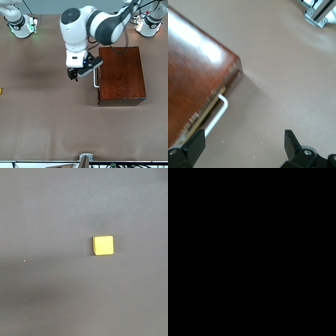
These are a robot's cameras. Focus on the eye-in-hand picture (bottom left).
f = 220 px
<question>I'm wondering whether the block seen at column 104, row 245 is less wide than 10 cm.
a: Yes
b: No</question>
<answer>a</answer>
<question>Quick one: depth of the block seen at column 104, row 245?
a: 59 cm
b: 108 cm</question>
<answer>a</answer>
